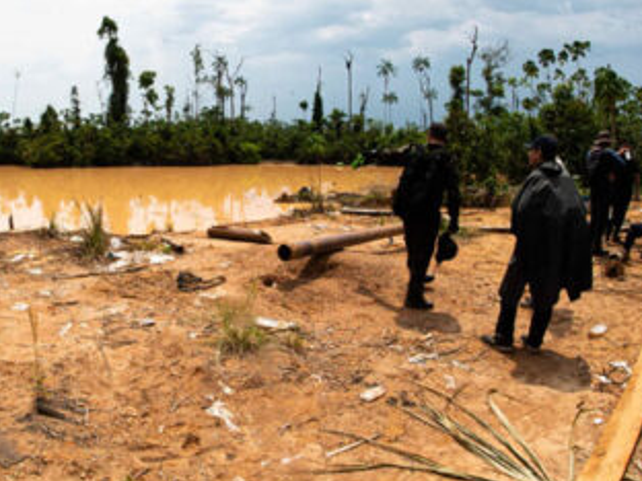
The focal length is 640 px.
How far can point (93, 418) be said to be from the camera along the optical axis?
12.1ft

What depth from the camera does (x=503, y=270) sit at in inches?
304

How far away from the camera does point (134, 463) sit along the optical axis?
3356 millimetres

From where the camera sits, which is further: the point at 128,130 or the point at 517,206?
the point at 128,130

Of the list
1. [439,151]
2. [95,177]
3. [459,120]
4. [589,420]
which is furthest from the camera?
[95,177]

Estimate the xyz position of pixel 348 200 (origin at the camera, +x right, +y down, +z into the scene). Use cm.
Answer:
(46, -85, 1331)

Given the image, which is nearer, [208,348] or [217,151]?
[208,348]

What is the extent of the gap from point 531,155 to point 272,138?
25141 mm

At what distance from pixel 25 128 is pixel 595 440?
25.5m

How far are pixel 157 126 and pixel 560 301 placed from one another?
24.1 metres

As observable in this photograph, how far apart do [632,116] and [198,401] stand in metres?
16.7

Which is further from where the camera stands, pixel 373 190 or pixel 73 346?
pixel 373 190

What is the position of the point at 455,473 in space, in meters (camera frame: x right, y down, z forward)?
(0.63, 1.15, 3.52)

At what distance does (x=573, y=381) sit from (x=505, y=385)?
500 millimetres

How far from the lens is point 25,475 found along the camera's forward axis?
3093 mm

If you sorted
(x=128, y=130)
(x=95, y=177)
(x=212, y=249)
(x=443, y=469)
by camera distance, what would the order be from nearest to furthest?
1. (x=443, y=469)
2. (x=212, y=249)
3. (x=95, y=177)
4. (x=128, y=130)

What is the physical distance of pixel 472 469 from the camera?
361cm

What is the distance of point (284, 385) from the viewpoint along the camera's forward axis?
4.34m

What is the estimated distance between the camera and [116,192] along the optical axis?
54.1 ft

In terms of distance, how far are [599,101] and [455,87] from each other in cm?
1289

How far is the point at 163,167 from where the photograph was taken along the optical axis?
24697 millimetres

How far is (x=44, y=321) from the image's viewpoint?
4861 mm

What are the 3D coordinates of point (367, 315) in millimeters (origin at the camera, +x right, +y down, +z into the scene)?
(348, 638, 5868)
